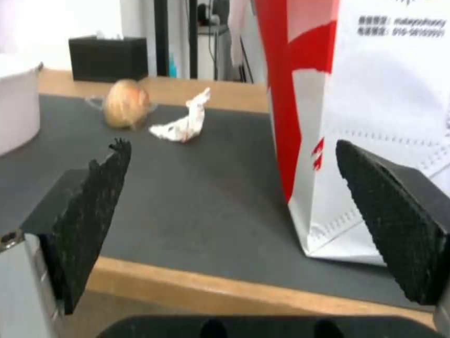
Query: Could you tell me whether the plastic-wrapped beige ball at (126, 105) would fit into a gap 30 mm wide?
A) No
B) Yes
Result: A)
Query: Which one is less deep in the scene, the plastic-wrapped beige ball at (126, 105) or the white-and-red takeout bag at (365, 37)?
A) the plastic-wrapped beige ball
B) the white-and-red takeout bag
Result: B)
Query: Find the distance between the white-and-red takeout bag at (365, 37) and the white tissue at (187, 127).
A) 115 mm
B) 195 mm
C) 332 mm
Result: C)
